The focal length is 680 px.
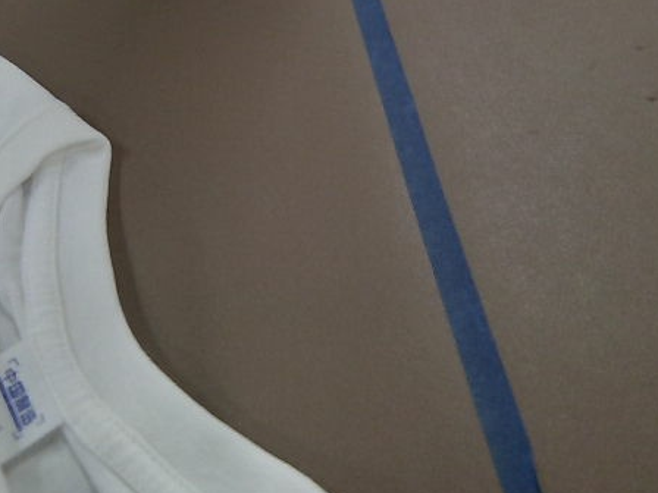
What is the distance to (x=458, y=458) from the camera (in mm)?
170

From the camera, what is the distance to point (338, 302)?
0.637 feet

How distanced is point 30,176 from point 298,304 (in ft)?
0.357

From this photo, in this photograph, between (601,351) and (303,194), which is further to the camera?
(303,194)

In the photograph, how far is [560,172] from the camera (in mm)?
206

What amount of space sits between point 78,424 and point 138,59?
13.8 centimetres

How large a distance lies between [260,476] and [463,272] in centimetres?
7.9

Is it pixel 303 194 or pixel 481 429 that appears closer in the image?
pixel 481 429

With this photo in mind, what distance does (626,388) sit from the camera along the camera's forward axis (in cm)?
17.4

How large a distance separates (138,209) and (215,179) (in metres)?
0.027

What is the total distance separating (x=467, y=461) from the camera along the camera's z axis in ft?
0.557

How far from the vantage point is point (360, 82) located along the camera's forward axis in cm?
23.3

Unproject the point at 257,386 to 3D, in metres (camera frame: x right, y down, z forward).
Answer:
(-0.019, 0.038, 0.184)

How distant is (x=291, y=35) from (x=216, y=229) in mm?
83

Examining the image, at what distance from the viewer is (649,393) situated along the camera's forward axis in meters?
0.173

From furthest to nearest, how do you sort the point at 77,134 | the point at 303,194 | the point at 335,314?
the point at 77,134 > the point at 303,194 > the point at 335,314

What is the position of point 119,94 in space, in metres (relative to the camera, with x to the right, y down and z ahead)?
(-0.077, -0.056, 0.244)

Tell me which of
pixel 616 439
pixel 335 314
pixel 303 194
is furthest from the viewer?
pixel 303 194

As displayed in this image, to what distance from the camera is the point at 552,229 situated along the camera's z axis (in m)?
0.198

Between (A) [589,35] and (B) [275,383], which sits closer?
(B) [275,383]

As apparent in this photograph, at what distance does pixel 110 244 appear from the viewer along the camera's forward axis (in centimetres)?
21.4

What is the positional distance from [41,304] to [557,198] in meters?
0.156

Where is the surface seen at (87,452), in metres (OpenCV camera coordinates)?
(-0.065, 0.056, 0.180)
